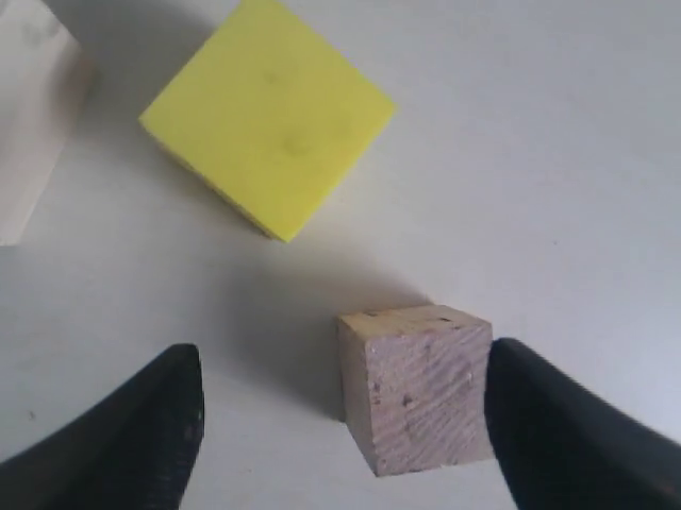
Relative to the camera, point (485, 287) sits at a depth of 10 inches.
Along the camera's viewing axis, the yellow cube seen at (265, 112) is 7 inches out.
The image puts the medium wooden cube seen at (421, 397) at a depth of 7 inches.
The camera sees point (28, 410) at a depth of 8 inches.
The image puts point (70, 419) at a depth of 8 inches.
